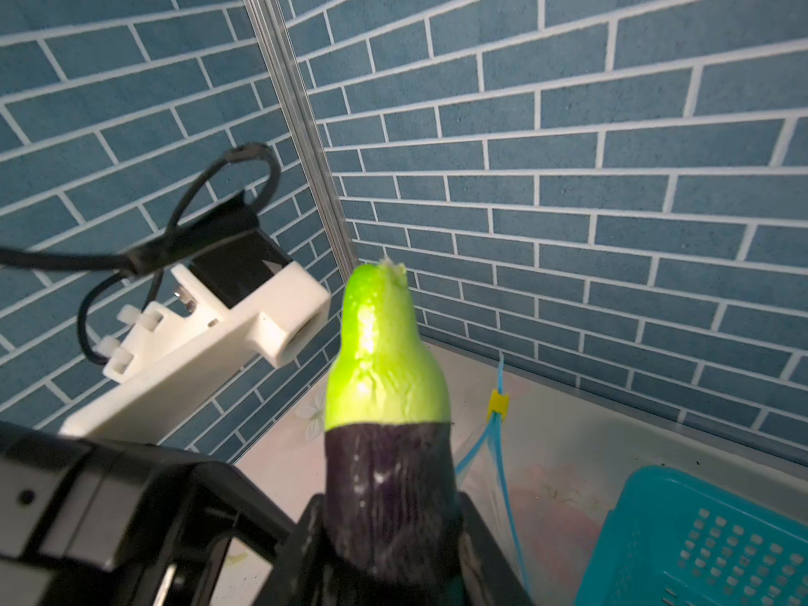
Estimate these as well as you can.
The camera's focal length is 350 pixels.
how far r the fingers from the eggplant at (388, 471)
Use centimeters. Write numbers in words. three centimetres
